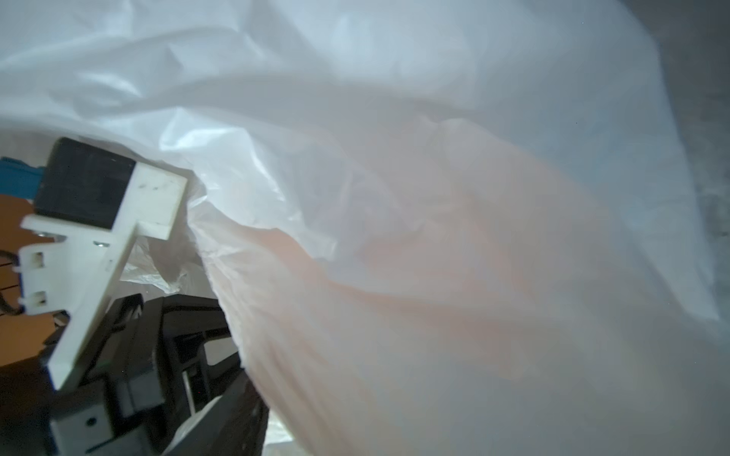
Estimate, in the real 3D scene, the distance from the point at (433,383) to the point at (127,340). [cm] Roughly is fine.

Approximately 15 cm.

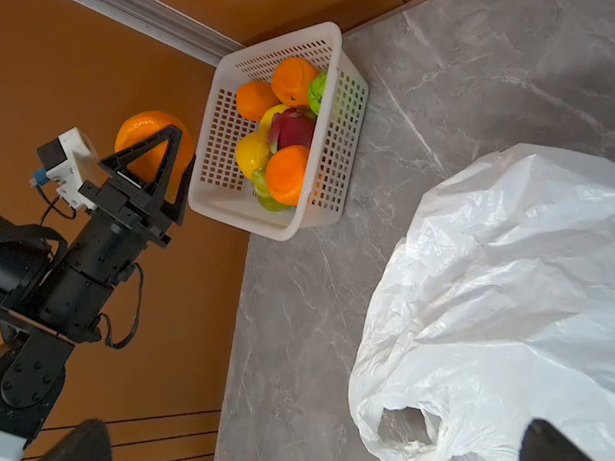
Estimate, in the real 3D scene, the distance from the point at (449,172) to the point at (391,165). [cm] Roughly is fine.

Approximately 9 cm.

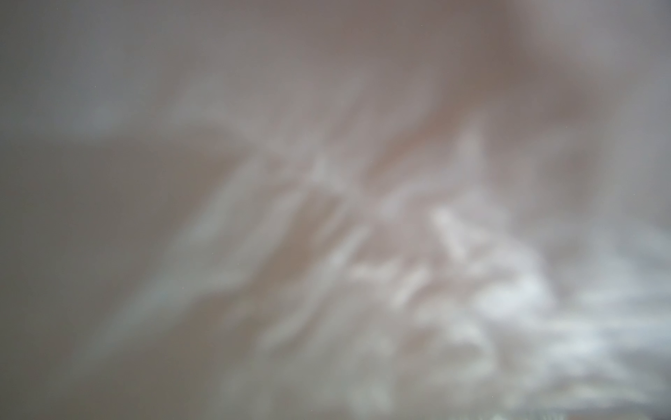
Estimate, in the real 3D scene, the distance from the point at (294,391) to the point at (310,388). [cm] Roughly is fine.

Approximately 2 cm.

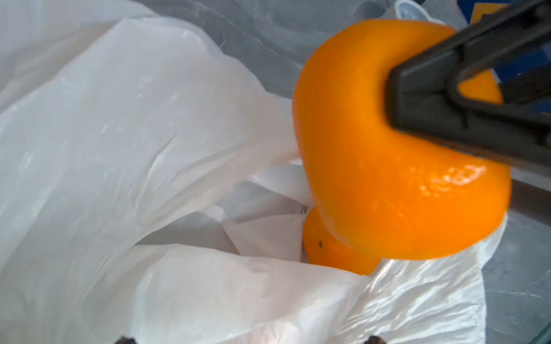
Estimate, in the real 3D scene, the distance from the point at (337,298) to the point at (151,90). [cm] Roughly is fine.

Approximately 18 cm.

